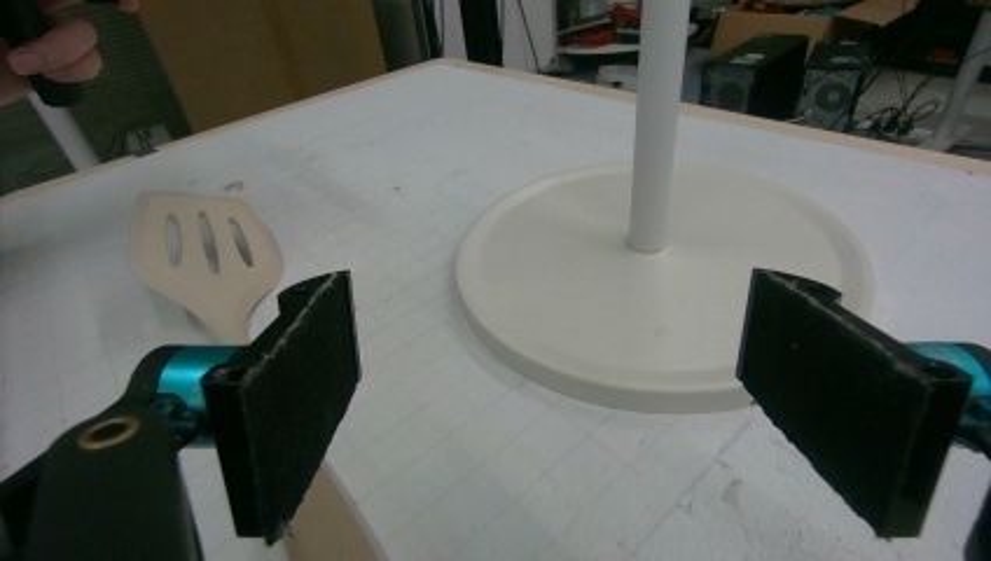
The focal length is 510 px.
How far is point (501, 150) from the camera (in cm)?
42.9
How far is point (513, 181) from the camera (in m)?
0.380
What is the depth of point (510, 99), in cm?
53.7
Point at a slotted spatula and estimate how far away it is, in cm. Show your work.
Pixel: (204, 251)
Endpoints: (138, 198), (263, 296)
Apparent span = sqrt((263 - 138)^2 + (296 - 198)^2) = 159 px
True span: about 9.6 cm
Distance from the camera = focal length * true span / apparent span = 510 * 9.6 / 159 = 30.8 cm
